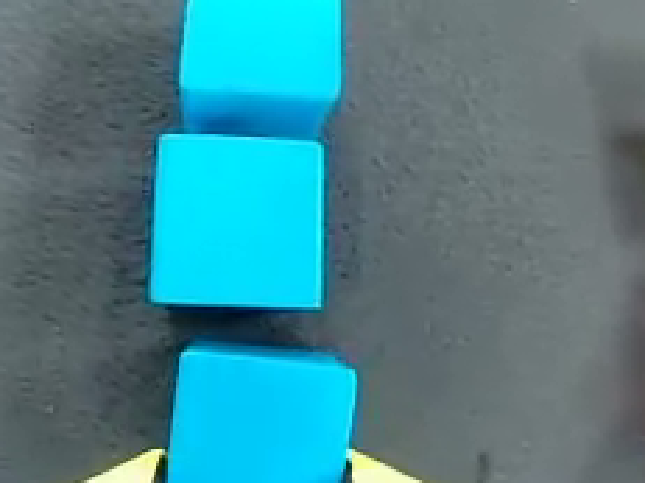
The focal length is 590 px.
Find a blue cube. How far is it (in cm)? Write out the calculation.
Position in the image: (263, 417)
Opposite edges: (172, 429), (347, 447)
Size in the image = √((347 - 172)² + (447 - 429)²) = 176 px
Physical size ≈ 2.9 cm
Depth = focal length × physical size / size in the image = 590 × 2.9 / 176 = 9.7 cm
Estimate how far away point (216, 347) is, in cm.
10.4
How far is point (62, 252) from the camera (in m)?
0.128
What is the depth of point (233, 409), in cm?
9.1
